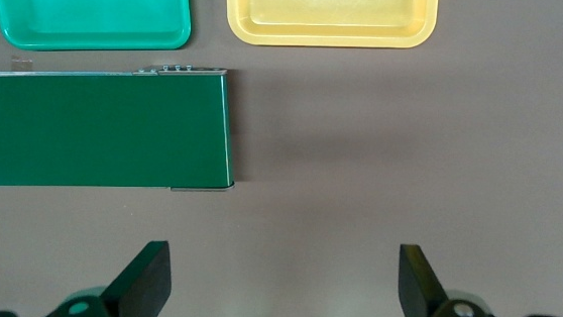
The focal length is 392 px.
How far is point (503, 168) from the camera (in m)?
0.570
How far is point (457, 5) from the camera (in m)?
0.511
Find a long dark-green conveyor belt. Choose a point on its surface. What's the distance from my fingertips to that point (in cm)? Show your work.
Where the fingertips would meet: pixel (288, 254), depth: about 16.4 cm
Long dark-green conveyor belt: pixel (105, 128), depth: about 49.7 cm
Ahead = object depth - fingertip depth = 49.7 - 16.4 = 33.3 cm
Right of the fingertips: about -25.7 cm
Down from the fingertips: about -3.8 cm
Straight-line distance = sqrt(ahead^2 + right^2 + down^2) = sqrt(33.3^2 + (-25.7)^2 + (-3.8)^2) = 42.2 cm
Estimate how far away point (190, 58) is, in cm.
53.8
